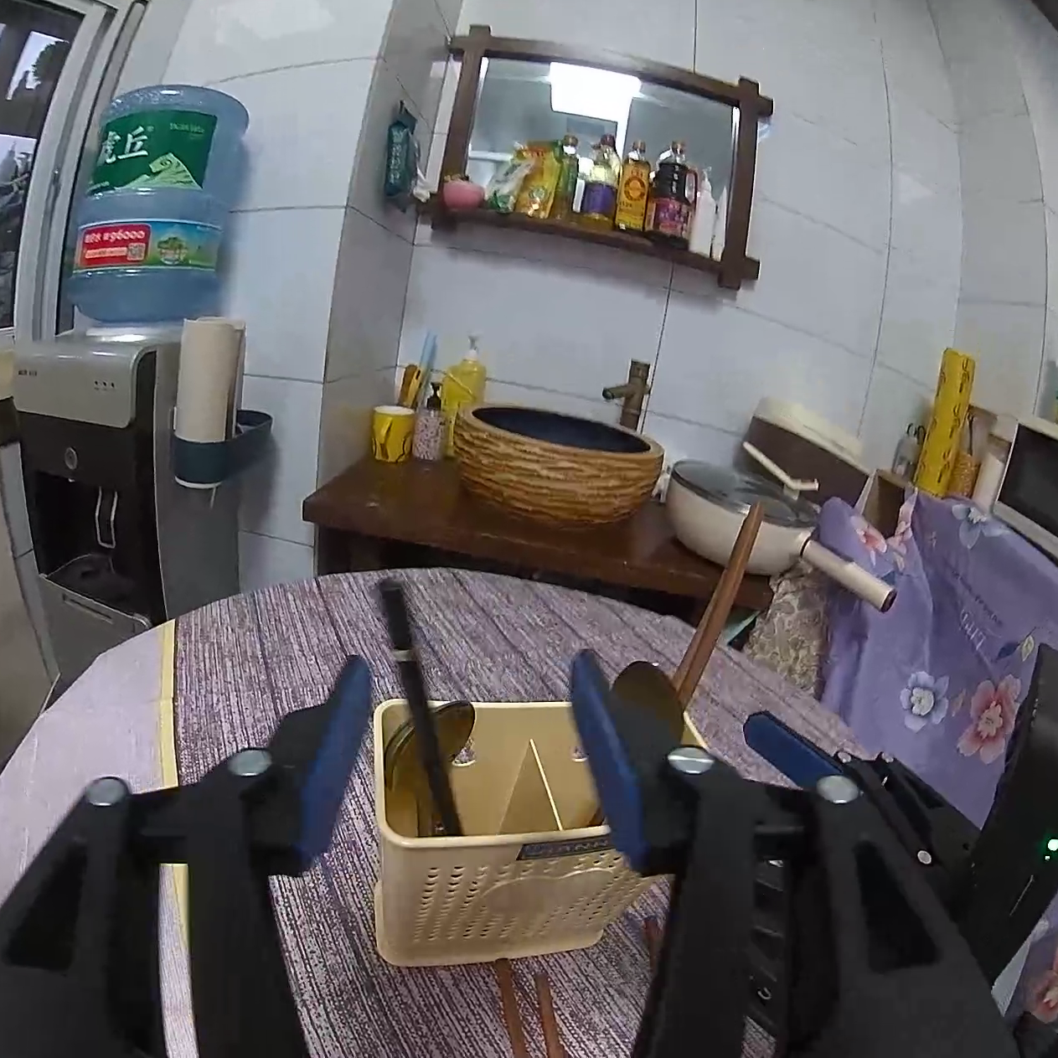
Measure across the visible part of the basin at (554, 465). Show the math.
Physical size ≈ 34.7 cm
Edges: (453, 448), (652, 490)
Size in pixels = √((652 − 453)² + (490 − 448)²) = 203 px
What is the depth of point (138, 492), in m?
0.608
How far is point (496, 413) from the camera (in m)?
1.008
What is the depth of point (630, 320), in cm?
104.7
